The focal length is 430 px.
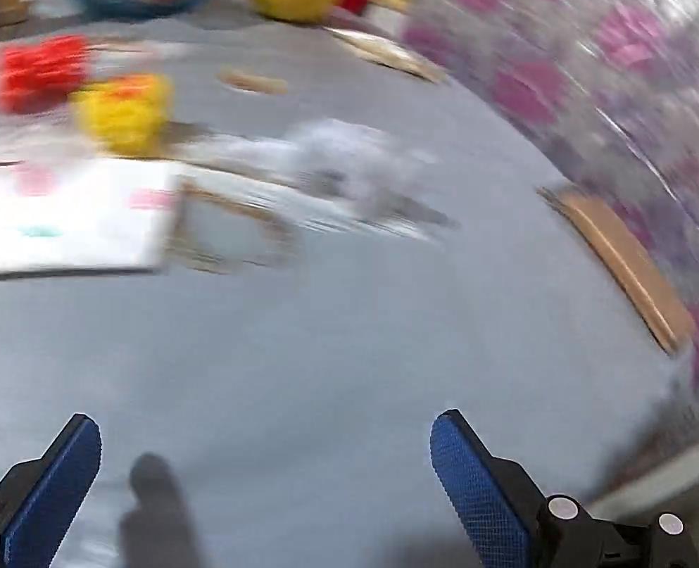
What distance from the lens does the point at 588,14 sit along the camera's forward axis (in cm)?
46.1

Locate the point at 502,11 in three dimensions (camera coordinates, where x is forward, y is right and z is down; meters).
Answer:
(0.560, 0.264, -0.425)

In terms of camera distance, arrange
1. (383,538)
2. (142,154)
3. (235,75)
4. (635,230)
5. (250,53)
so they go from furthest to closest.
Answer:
(635,230)
(250,53)
(235,75)
(142,154)
(383,538)

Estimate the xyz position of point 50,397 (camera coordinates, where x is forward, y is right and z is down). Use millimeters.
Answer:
(121, -103, 40)

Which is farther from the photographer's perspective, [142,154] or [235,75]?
[235,75]

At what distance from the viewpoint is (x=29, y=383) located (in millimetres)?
120

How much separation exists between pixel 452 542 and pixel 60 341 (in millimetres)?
170

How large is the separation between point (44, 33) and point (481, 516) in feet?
1.707

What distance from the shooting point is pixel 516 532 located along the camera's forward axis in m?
0.069

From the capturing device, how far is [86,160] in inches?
8.01

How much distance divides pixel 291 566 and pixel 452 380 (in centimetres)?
11.0

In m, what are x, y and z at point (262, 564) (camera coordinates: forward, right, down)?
(0.115, -0.024, 0.089)

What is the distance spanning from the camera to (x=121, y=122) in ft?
0.653

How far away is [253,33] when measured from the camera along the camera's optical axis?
1.405 feet

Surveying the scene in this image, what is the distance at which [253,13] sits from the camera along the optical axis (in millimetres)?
494

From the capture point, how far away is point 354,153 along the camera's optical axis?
222 mm

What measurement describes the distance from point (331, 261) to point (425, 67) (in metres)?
0.384

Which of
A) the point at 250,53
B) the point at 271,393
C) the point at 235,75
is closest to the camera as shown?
the point at 271,393

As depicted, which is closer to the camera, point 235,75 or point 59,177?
point 59,177

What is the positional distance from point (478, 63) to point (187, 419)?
2.286 ft

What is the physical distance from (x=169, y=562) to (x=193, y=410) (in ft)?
0.181

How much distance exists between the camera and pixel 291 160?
0.266 m

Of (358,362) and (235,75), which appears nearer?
(358,362)
